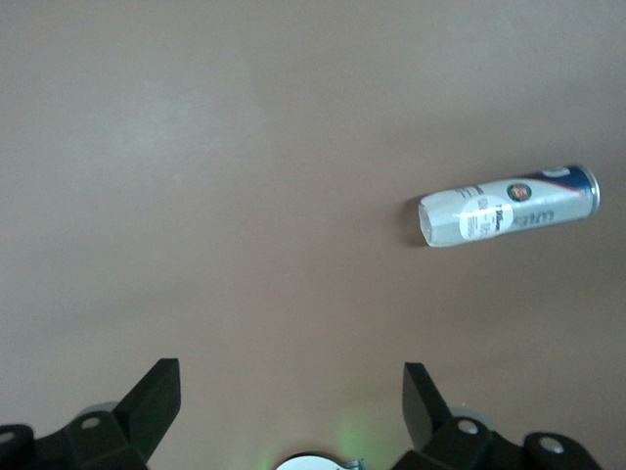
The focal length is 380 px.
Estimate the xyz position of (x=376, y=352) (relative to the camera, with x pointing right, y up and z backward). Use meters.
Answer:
(0.099, -0.186, -0.625)

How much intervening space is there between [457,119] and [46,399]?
0.801 m

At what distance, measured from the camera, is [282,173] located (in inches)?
21.20

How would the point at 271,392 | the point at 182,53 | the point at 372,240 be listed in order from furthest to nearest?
the point at 271,392 → the point at 372,240 → the point at 182,53

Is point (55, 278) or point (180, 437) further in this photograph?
point (180, 437)

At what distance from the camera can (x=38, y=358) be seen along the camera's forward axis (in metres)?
0.624

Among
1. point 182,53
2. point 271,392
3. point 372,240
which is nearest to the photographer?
point 182,53

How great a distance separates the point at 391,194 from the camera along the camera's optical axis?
549mm

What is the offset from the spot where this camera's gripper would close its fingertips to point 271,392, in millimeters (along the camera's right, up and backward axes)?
(-66, -199, -483)

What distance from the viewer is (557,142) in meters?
0.530

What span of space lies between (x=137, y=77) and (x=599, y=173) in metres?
0.659

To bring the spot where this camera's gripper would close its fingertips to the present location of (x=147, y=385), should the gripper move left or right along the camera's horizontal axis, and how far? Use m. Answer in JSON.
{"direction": "left", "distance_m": 0.047}

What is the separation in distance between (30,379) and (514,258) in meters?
0.815

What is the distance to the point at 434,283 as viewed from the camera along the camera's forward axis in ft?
1.936

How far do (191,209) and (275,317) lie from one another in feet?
0.696

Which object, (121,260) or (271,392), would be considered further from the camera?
(271,392)

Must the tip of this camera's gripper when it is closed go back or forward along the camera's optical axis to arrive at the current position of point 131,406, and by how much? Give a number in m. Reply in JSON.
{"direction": "back", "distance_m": 0.049}

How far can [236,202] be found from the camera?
0.550 metres

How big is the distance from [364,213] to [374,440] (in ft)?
1.373

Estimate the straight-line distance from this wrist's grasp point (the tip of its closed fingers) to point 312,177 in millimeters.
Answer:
405

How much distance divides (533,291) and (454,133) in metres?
0.284

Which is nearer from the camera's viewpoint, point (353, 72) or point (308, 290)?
point (353, 72)

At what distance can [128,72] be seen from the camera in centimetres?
49.8

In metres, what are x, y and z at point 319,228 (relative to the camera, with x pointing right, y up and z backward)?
(0.005, 0.016, -0.563)

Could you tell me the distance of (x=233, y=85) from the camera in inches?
19.82

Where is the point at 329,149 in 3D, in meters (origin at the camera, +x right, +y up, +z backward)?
(0.018, 0.125, -0.529)

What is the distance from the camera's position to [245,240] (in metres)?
0.567
